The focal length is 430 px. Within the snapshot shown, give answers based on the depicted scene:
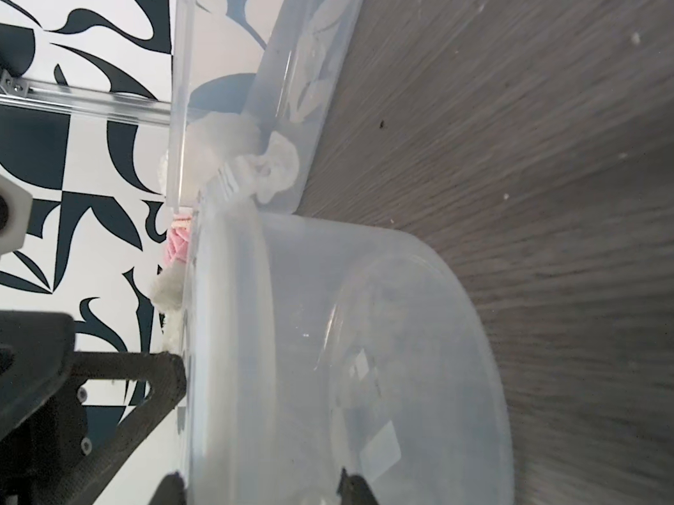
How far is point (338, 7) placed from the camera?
0.246 meters

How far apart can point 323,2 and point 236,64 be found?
2.30 inches

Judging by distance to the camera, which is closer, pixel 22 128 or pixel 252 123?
pixel 252 123

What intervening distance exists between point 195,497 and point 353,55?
0.793 feet

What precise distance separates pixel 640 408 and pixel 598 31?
0.253 ft

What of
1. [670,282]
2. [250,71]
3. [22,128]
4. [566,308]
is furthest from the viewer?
[22,128]

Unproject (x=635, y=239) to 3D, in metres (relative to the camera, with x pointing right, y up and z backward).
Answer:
(0.060, 0.002, -0.097)

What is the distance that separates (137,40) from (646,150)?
0.647 m

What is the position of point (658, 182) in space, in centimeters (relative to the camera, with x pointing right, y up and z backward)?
(6.2, 1.3, -9.3)

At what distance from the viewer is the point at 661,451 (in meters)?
0.091

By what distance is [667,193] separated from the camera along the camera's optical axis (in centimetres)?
9.2

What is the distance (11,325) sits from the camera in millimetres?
105

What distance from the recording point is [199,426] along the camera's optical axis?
81 millimetres

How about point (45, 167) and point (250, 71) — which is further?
point (45, 167)

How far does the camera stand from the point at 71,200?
67.9 cm

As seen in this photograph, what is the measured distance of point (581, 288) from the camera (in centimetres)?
10.9

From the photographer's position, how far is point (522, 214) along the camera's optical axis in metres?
0.126

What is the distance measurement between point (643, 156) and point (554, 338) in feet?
0.140

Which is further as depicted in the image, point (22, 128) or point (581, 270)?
point (22, 128)

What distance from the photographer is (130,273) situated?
2.304ft

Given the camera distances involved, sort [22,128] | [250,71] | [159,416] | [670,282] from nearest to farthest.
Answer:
[670,282], [159,416], [250,71], [22,128]

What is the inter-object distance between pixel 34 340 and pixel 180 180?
19.7 centimetres

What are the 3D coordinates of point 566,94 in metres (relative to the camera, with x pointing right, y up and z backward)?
(0.055, 0.036, -0.114)
